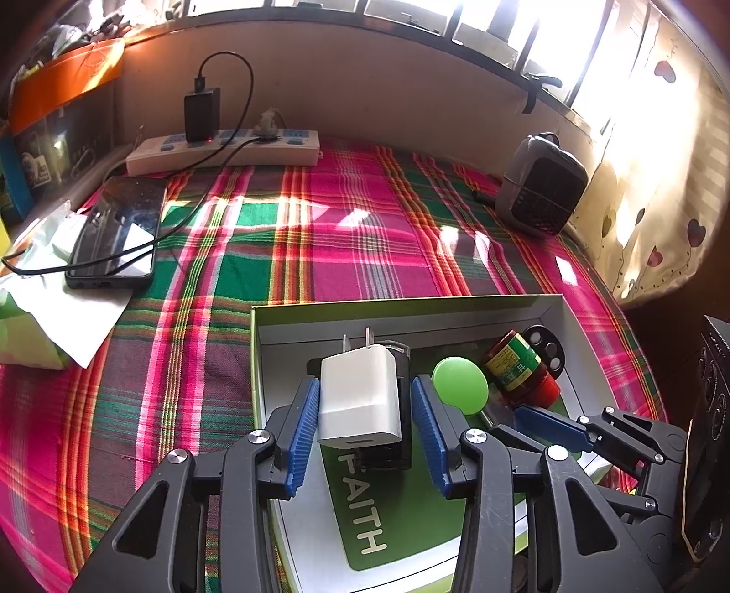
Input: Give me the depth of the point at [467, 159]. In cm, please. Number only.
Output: 44.0
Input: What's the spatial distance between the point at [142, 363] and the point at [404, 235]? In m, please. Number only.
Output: 0.233
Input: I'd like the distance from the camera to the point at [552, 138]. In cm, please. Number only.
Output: 28.2
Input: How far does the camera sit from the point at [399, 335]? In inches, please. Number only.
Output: 7.0
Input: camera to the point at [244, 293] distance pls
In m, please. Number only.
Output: 0.172
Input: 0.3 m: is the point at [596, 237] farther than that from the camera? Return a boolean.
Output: true
